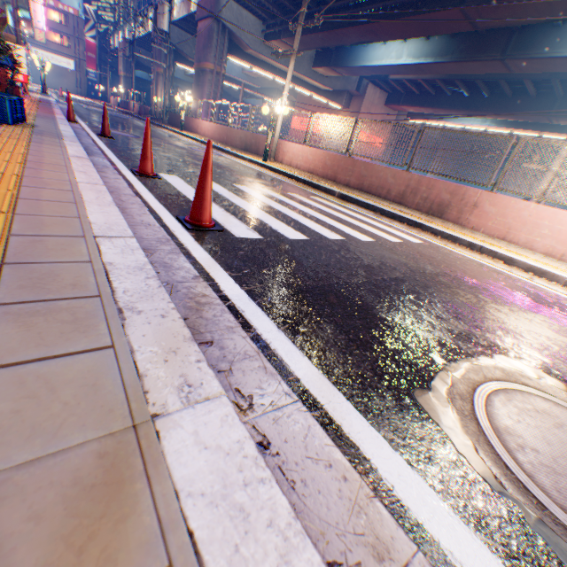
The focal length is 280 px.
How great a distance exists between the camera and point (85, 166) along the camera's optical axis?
3309mm

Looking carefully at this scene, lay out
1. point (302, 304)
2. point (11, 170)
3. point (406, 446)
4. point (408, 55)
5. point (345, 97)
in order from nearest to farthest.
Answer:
point (406, 446)
point (302, 304)
point (11, 170)
point (408, 55)
point (345, 97)

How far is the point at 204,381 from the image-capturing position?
95cm

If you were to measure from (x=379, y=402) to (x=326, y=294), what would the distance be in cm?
106

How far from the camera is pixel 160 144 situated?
9992 mm

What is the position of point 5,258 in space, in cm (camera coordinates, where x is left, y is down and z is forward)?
(127, -12, 129)

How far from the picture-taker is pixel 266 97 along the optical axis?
4059 cm

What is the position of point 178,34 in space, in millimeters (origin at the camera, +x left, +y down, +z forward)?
(11387, -26954, 30750)

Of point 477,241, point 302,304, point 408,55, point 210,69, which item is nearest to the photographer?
point 302,304

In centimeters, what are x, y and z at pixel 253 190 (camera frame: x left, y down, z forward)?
(64, -203, 614)

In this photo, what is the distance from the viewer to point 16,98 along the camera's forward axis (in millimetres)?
4586

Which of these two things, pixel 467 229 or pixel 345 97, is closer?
pixel 467 229

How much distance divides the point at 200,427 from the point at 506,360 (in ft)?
7.37

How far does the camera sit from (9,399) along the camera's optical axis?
74 cm

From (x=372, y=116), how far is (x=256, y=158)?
1039 inches

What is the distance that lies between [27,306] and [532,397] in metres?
2.63

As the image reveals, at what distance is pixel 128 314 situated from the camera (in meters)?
1.15

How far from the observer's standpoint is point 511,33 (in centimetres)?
1510

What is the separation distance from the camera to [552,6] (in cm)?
1066

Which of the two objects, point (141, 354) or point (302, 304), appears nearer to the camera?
point (141, 354)

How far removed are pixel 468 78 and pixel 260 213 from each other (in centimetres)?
2927

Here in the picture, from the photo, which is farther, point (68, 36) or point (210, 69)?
point (68, 36)

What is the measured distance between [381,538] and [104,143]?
8574mm
